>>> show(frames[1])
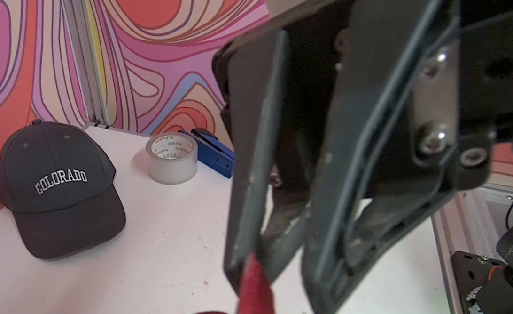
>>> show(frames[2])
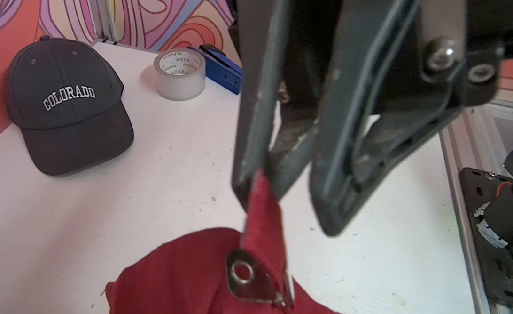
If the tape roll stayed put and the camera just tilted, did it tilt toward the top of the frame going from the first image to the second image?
no

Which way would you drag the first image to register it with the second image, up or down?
up

